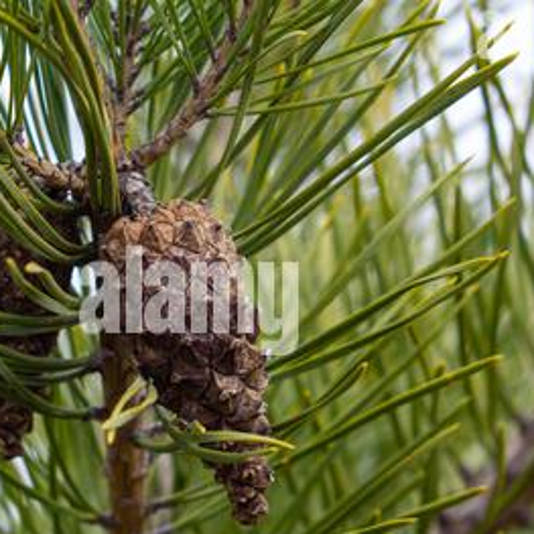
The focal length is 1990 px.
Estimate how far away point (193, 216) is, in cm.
29.0
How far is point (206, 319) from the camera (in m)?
0.286
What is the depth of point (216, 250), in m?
0.288
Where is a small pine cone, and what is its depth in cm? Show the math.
Location: (204, 356)
Endpoints: (159, 206), (256, 522)
Apparent size = sqrt((256 - 159)^2 + (522 - 206)^2) = 331 px
Physical size: about 4.8 cm
Distance from the camera = focal length * physical size / apparent size = 1990 * 4.8 / 331 = 28.9 cm
